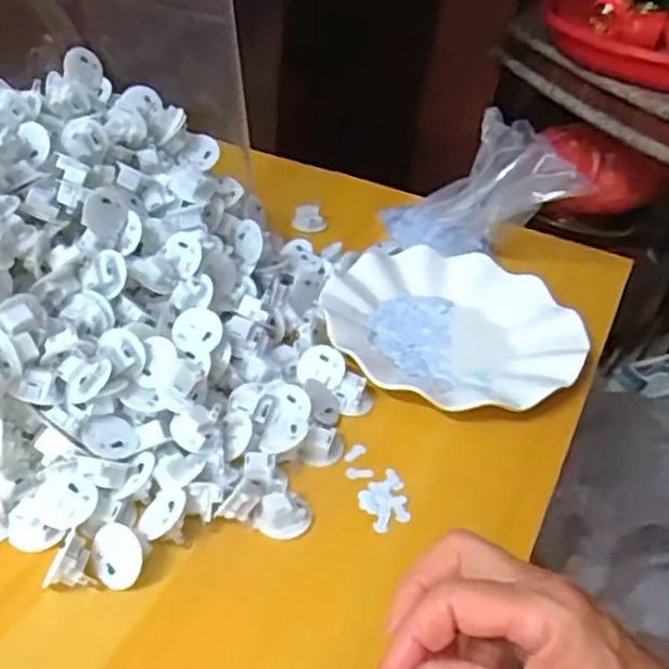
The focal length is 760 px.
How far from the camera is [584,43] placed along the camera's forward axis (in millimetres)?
981

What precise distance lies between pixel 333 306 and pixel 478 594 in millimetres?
288

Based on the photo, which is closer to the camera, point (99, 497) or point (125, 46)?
point (99, 497)

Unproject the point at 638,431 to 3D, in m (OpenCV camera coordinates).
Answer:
(0.370, 0.119, 0.995)

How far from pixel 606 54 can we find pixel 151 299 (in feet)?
2.34

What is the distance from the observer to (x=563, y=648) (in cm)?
30.4

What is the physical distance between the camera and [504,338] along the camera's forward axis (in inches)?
23.21

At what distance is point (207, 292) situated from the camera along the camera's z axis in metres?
0.51

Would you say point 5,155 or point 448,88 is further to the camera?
point 448,88

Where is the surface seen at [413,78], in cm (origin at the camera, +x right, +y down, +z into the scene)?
(11.4, -38.5, 115.5)

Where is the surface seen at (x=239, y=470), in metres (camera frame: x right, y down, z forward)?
(-0.059, 0.082, 0.457)

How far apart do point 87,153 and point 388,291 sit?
258mm

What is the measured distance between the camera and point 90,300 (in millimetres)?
461

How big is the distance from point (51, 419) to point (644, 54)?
0.82m

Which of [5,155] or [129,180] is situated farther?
[129,180]

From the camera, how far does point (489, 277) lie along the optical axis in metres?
0.64

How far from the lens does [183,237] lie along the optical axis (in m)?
0.52

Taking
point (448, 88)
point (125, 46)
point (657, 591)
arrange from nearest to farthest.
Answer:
point (125, 46) < point (657, 591) < point (448, 88)

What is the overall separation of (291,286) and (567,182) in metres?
0.22

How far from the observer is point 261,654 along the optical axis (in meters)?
0.39

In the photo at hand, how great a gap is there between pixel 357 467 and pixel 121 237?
220mm

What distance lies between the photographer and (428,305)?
0.62m

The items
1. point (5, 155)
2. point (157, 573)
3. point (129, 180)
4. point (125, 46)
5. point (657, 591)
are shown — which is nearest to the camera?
point (157, 573)
